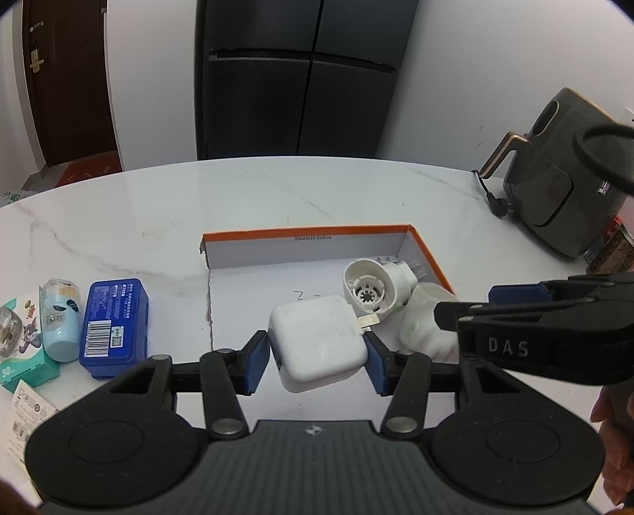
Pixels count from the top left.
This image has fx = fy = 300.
Estimate how far from the lens point (414, 61) is. [centimetres]
approximately 101.2cm
Can you estimate how far point (414, 61) is from point (320, 351) (centimetres)?
approximately 137.2cm
Checking: how far is point (357, 335) from my camera right now (centimetres)?
approximately 13.3cm
